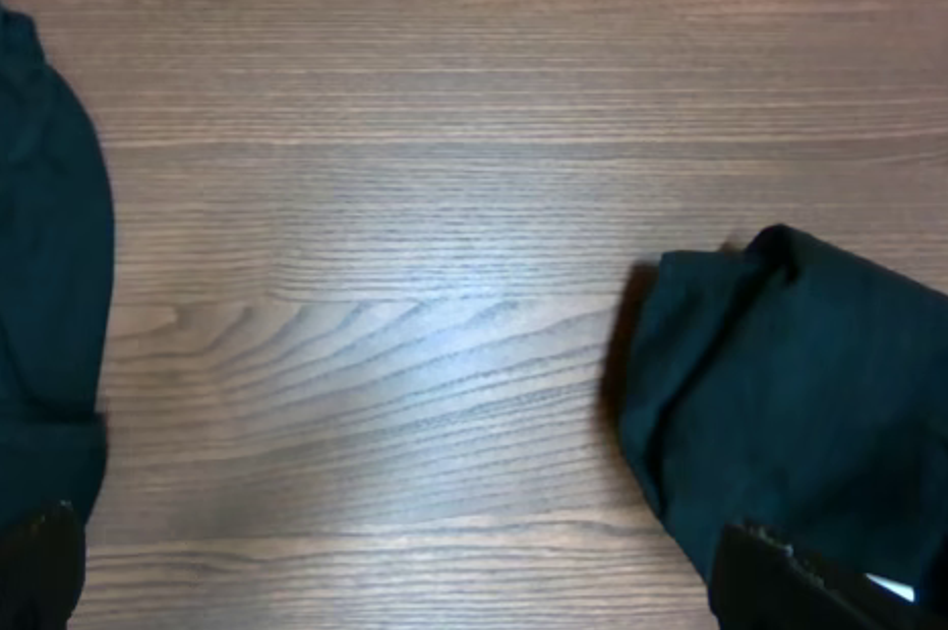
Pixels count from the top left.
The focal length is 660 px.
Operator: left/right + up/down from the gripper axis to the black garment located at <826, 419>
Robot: 22.5 cm to the right, 13.4 cm down
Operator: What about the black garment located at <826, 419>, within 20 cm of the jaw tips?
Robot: no
